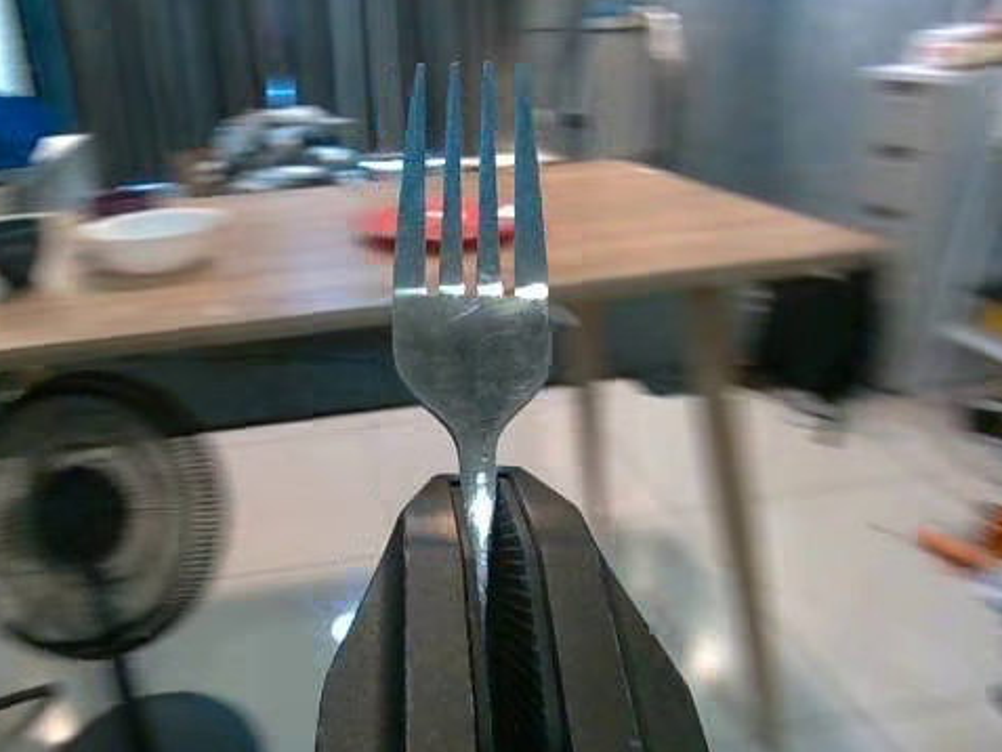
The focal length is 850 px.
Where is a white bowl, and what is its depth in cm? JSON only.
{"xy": [167, 240], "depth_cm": 90.1}
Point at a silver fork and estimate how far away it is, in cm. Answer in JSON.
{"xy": [471, 347], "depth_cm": 11.7}
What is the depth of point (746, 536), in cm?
98.3
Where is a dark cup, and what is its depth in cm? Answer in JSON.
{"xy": [9, 242], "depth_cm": 86.9}
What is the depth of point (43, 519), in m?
0.911
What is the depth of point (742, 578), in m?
1.005
